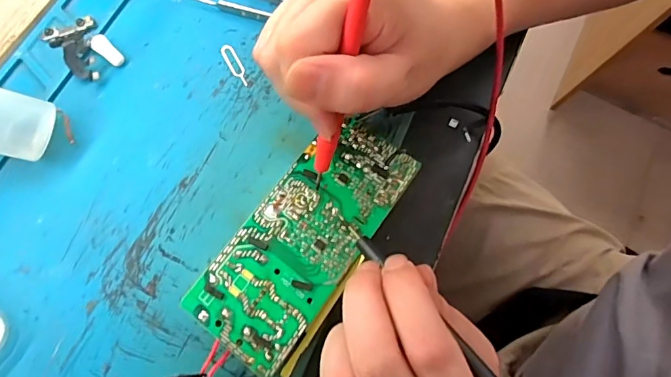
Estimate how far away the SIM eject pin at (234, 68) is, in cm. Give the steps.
Edge pixels: (223, 45), (246, 87)
Physical size ≈ 3.1 cm
Size in pixels = √((246 − 223)² + (87 − 45)²) = 48 px
Focal length ≈ 470 px
Depth = focal length × physical size ÷ size in pixels = 470 × 3.1 ÷ 48 = 30.4 cm
